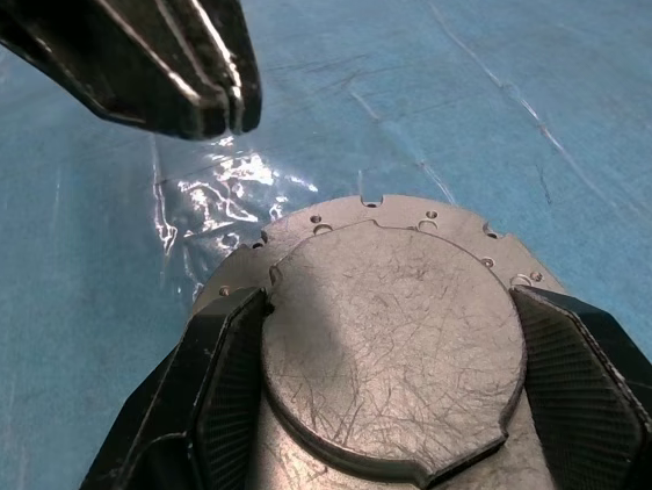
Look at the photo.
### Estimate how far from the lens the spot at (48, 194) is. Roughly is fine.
Looks like 8 inches.

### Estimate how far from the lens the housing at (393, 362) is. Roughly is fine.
Looks like 3 inches.

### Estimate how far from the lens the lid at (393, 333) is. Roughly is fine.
Looks like 4 inches.

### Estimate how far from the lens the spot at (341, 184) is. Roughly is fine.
Looks like 7 inches.

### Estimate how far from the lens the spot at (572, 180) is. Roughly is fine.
Looks like 7 inches.

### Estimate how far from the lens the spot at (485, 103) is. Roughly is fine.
Looks like 9 inches.

